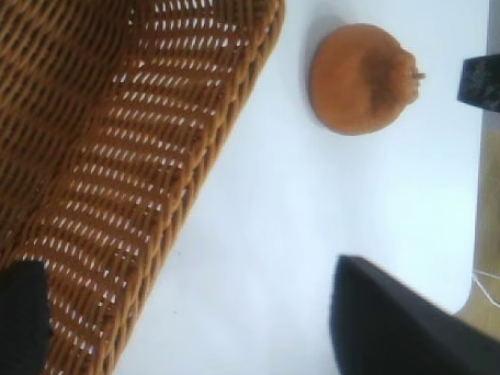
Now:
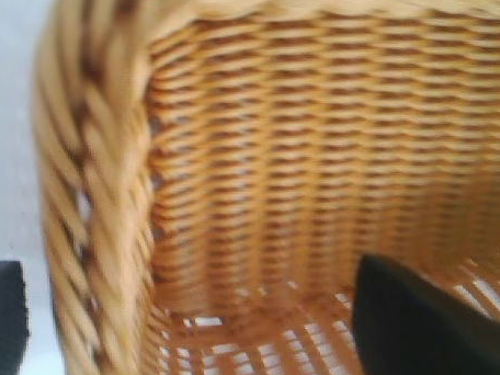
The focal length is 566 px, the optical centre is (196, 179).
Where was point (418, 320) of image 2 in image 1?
on the gripper
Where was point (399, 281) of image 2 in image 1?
on the gripper
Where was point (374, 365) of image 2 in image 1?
on the gripper
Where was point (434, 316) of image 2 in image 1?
on the gripper
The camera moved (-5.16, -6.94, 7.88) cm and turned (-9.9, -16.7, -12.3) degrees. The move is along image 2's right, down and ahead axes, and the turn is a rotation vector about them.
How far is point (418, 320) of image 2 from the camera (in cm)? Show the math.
In image 1: it moves with the camera, so can't triangulate
Depth ≈ 9.5 cm
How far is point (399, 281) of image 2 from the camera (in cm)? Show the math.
In image 1: it moves with the camera, so can't triangulate
Depth ≈ 10.5 cm
